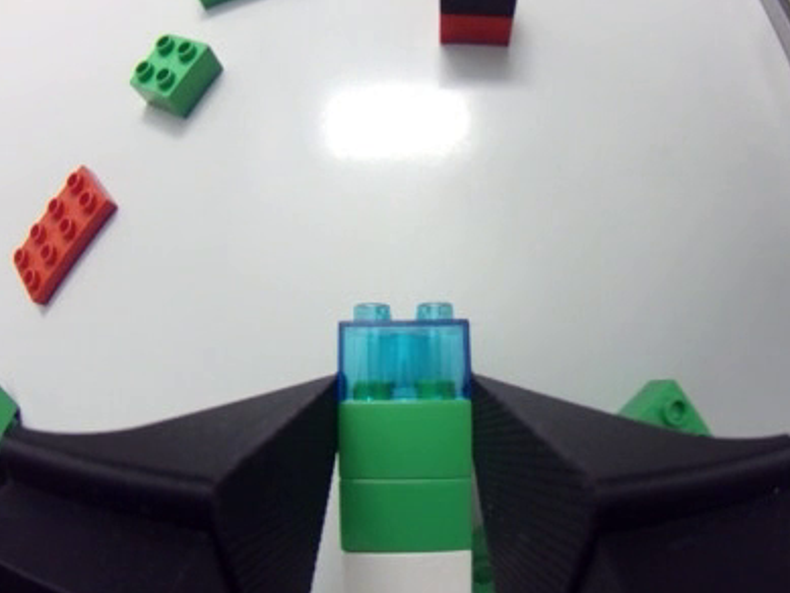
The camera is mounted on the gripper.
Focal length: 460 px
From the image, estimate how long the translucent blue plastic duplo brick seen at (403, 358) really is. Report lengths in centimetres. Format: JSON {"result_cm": 3.0}
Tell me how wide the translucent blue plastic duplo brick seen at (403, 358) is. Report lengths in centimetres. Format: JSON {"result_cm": 1.8}
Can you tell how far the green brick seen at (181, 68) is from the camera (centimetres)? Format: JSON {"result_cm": 17.6}
